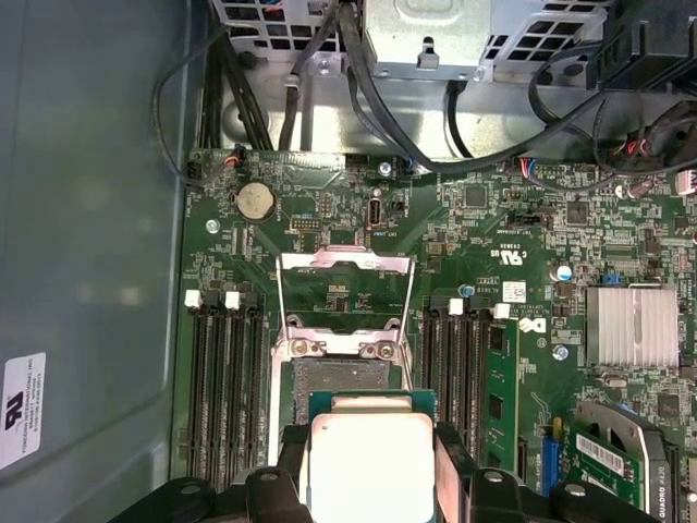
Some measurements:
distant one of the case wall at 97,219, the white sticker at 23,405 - The case wall.
